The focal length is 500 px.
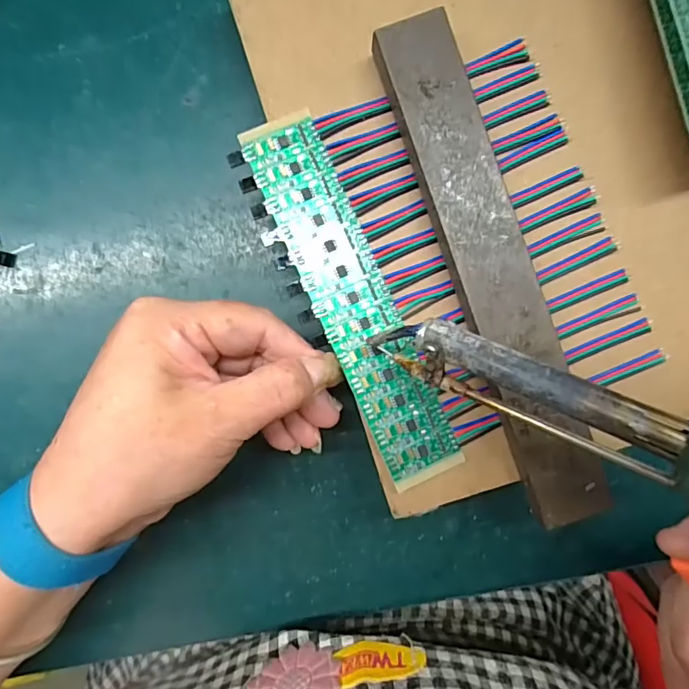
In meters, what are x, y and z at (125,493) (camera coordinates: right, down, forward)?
(-0.074, 0.051, 0.171)

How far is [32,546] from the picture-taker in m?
0.171

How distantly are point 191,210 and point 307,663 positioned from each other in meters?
0.214

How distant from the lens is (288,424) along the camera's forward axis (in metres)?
0.226

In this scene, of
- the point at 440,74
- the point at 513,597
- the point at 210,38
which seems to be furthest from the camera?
the point at 513,597

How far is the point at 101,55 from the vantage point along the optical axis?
0.251m

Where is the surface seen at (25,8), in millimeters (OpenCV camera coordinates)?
(-160, -168, 252)

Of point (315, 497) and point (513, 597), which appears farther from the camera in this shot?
point (513, 597)

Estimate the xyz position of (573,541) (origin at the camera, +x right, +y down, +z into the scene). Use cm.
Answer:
(11.6, 10.0, 25.5)

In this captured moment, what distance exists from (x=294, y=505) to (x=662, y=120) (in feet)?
0.793

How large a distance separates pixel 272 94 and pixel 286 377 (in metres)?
0.123

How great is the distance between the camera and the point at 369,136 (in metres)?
0.215

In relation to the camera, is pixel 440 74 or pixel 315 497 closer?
pixel 440 74

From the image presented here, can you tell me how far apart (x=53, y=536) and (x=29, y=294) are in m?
0.136

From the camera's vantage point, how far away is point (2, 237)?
0.253 m

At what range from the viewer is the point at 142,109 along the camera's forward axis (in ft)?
0.831

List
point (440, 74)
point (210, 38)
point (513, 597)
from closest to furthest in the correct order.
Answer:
point (440, 74) → point (210, 38) → point (513, 597)

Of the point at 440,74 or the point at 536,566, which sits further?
the point at 536,566

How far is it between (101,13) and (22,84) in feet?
0.175

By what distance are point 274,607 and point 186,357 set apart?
148mm

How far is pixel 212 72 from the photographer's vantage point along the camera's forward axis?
25.1 cm

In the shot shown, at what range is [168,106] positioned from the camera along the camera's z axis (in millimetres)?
252

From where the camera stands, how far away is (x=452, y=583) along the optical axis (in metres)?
0.257
